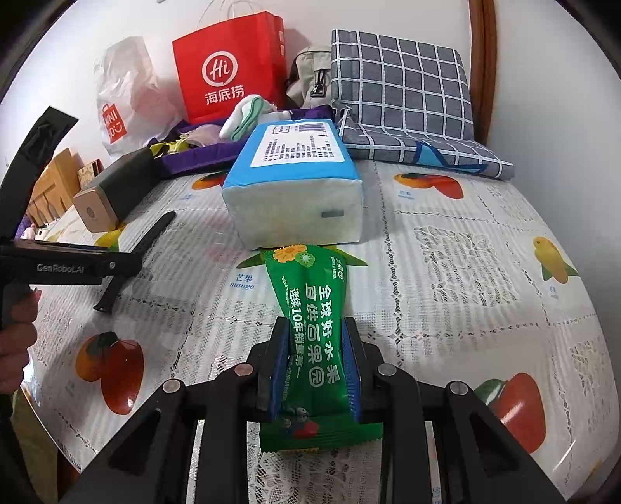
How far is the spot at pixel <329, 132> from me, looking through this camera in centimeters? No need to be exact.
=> 20 centimeters
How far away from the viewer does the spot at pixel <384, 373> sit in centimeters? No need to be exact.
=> 7 centimeters
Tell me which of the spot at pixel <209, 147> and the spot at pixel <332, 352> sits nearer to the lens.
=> The spot at pixel <332, 352>
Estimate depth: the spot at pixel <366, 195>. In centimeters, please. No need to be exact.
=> 22 centimeters
